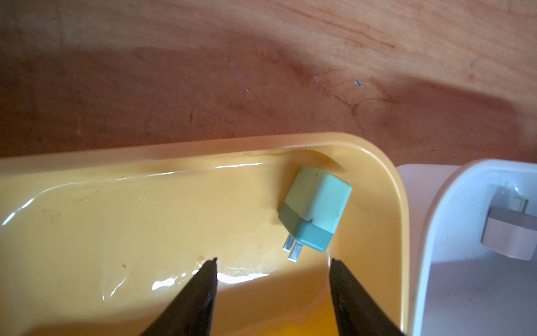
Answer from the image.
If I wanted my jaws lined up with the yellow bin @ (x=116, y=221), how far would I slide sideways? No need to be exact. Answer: 10 centimeters left.
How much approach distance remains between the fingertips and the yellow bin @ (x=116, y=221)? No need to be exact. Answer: About 3 centimeters.
